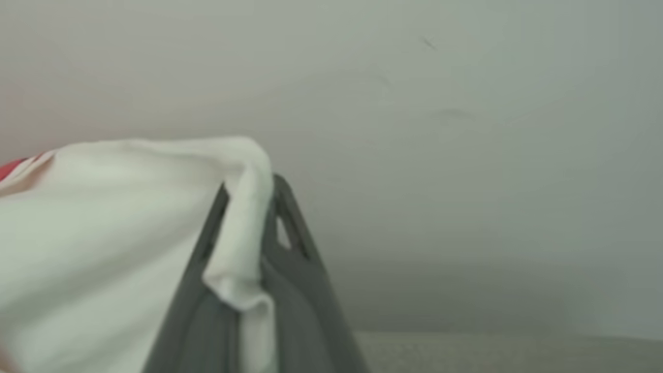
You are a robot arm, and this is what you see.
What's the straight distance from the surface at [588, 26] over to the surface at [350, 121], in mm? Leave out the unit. 144
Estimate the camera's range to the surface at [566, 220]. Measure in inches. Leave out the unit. 15.6
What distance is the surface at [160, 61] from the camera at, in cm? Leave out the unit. 26.9
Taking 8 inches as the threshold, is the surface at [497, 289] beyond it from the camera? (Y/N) Y
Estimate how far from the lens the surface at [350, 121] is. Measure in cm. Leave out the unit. 31.3
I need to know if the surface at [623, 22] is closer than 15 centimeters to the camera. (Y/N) N
